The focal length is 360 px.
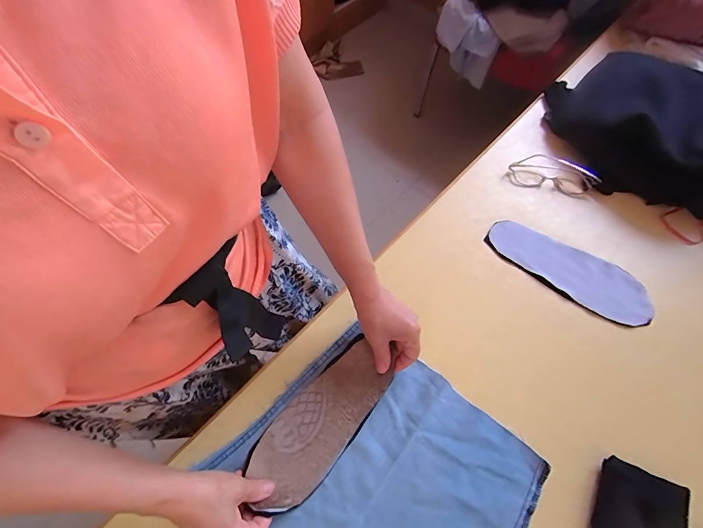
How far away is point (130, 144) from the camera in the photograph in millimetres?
160

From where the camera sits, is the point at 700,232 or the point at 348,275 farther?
the point at 700,232

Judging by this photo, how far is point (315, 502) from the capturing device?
401 millimetres

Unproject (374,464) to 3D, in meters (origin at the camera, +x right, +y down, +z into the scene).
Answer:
(0.026, 0.229, 0.415)

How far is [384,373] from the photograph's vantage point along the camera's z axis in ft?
1.45

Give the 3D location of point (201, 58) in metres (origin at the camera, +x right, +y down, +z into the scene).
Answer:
(-0.070, -0.096, 0.169)

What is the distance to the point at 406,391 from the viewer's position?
44.8 cm

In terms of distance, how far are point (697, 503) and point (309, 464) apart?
0.43 metres

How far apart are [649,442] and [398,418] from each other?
28.8 cm

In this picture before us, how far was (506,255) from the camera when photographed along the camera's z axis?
514 mm

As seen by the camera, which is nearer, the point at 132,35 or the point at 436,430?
the point at 132,35

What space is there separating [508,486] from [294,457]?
0.24m

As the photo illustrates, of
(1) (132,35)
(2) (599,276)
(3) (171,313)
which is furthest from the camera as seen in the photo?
(2) (599,276)

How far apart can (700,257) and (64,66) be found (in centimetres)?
71.6

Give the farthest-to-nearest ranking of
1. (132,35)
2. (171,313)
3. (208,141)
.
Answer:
1. (171,313)
2. (208,141)
3. (132,35)

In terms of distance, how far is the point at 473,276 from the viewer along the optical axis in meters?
0.51

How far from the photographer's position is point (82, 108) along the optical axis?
14.0 cm

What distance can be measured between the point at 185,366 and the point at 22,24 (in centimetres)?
26.5

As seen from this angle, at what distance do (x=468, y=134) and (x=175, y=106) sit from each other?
1.25m

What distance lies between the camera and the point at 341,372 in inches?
17.71

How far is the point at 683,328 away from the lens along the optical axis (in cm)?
46.7

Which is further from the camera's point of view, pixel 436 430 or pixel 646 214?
pixel 646 214

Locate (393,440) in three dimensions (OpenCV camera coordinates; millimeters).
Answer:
(49, 207, 425)
